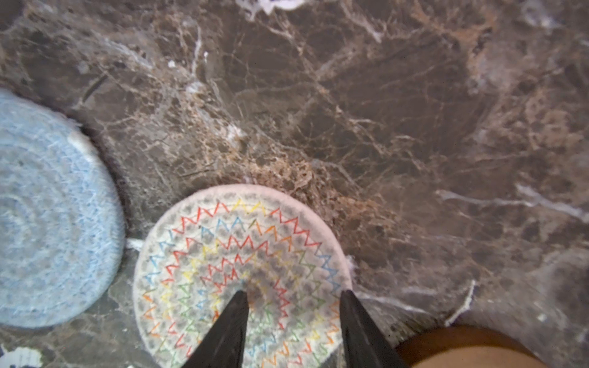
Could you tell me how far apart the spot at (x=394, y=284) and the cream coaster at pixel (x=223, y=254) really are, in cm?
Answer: approx 8.6 cm
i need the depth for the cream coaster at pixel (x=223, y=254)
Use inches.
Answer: Approximately 3.8 in.
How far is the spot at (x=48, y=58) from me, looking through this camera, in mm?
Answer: Approximately 93 mm.
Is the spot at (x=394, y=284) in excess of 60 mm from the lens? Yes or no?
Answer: Yes
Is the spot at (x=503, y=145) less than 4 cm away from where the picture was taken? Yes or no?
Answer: No
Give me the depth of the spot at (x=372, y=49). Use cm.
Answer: The camera is 9.2 cm from the spot at (x=372, y=49).
